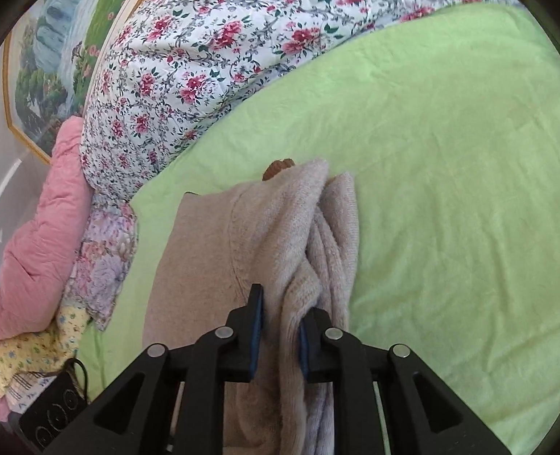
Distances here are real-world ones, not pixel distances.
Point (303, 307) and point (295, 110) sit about 25.6 centimetres from each other.
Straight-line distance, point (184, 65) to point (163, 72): 4.2 centimetres.
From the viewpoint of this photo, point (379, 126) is 18.4 centimetres away.
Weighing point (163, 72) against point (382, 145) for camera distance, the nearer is point (382, 145).
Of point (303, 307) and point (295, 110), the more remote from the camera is point (295, 110).
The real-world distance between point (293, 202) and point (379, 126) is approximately 12.8 centimetres.
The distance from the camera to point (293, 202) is 14.0 centimetres.
